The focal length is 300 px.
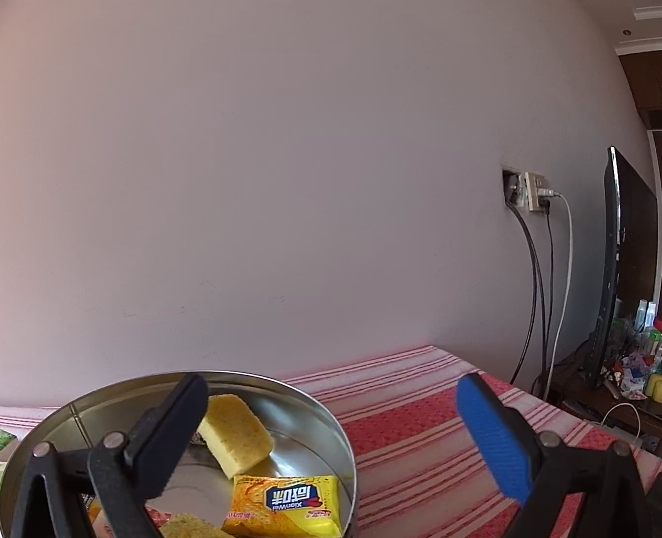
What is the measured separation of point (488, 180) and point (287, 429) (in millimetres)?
499

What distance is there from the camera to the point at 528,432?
0.061 metres

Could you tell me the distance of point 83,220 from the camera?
26.2cm

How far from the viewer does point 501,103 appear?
472 millimetres

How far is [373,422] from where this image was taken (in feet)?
0.877

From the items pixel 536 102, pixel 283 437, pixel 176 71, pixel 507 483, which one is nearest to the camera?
pixel 507 483

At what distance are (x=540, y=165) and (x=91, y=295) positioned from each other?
848 millimetres

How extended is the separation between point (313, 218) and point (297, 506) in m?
0.305

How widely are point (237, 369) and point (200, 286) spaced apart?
115 millimetres

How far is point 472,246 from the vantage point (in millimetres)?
467

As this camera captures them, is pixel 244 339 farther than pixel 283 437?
Yes

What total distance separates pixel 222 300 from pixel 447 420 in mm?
281

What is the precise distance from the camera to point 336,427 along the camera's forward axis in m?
0.174

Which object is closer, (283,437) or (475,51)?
(283,437)

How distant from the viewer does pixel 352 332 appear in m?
0.402

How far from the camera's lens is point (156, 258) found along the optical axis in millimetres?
302

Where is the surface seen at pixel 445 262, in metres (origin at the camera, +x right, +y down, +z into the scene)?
(0.179, -0.012, 0.447)

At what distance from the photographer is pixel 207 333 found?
332 mm

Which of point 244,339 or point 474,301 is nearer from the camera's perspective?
point 244,339

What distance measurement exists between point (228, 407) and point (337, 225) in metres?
0.248

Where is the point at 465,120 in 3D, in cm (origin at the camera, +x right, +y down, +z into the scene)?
(23.3, -26.3, 43.9)

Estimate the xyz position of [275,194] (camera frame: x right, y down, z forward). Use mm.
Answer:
(-65, -88, 344)

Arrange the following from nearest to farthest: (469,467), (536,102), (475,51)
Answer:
(469,467), (475,51), (536,102)
